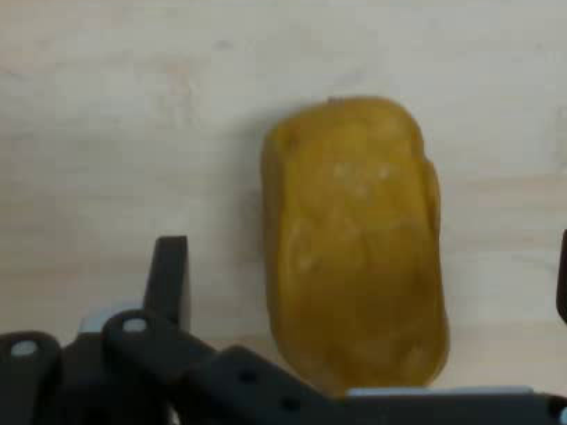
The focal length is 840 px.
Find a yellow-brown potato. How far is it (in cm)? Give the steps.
Pixel: (352, 193)
Endpoints: (265, 250), (437, 240)
Apparent size = √((437 − 265)² + (250 − 240)²) = 172 px
True size ≈ 4.8 cm
Distance = focal length × true size ÷ apparent size = 840 × 4.8 ÷ 172 = 23.4 cm
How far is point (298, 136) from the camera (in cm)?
24.3
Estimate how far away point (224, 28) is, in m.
0.29
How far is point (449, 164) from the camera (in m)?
0.28
